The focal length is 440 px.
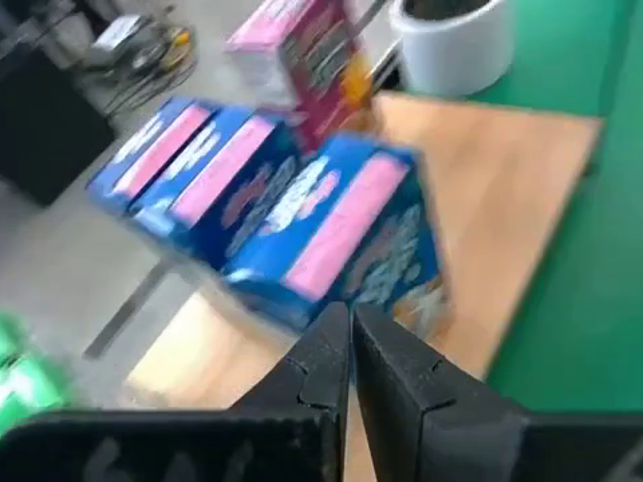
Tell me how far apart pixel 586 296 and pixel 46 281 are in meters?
2.065

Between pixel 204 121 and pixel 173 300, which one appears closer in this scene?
pixel 204 121

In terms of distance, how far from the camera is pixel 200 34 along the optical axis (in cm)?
275.0

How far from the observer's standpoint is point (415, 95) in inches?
16.61

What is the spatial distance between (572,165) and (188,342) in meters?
0.267

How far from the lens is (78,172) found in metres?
2.212

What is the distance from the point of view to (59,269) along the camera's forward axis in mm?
1838

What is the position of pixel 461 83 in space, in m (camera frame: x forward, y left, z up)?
(0.390, -0.125, 0.140)

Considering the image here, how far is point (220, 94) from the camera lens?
2.219m

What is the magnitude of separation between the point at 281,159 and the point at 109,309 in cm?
161.7

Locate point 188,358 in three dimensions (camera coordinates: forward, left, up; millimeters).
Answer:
(277, 86, -76)

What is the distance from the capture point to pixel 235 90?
218.2cm

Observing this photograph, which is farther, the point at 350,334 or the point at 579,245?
the point at 579,245

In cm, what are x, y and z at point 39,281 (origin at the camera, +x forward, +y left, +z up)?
(183.8, 122.6, -17.8)

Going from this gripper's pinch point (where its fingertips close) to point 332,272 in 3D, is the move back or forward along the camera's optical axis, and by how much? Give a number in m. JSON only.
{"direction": "forward", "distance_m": 0.020}

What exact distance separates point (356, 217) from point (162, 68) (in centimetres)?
288.9

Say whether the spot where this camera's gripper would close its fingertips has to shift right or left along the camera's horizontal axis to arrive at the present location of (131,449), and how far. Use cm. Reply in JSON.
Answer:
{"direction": "left", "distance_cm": 2.3}

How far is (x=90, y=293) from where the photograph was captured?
5.493ft

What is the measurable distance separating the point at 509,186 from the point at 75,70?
3168mm

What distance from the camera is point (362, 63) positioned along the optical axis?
11.77 inches

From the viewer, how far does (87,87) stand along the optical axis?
279.1cm

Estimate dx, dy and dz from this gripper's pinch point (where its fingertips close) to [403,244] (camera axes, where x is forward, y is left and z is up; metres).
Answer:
(0.051, -0.023, 0.019)

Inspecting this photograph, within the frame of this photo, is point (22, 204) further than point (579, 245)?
Yes

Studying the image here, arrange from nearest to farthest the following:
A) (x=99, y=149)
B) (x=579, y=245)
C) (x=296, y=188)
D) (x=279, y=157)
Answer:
(x=296, y=188) → (x=279, y=157) → (x=579, y=245) → (x=99, y=149)

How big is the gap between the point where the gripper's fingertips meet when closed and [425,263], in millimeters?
81

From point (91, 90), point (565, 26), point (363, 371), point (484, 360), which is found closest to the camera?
point (363, 371)

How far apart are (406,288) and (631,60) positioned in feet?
1.077
